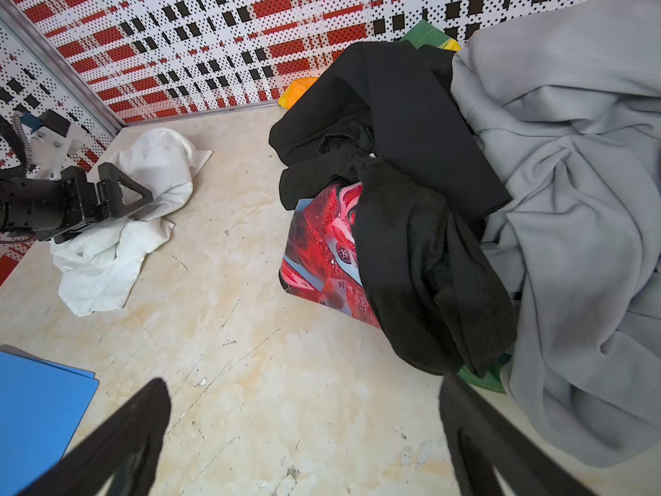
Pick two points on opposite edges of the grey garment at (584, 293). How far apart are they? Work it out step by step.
Physical size ≈ 26.8 cm
Edges: (584, 3), (584, 462)
Apparent size = 462 - 3 = 459 px
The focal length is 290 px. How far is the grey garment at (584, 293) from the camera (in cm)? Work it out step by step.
Depth = focal length × physical size / apparent size = 290 × 26.8 / 459 = 16.9 cm
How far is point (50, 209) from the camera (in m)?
0.333
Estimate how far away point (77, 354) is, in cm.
38.7
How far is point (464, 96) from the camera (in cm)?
28.8
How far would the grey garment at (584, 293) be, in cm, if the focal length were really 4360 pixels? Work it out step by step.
Depth = focal length × physical size / apparent size = 4360 × 26.8 / 459 = 254.6 cm
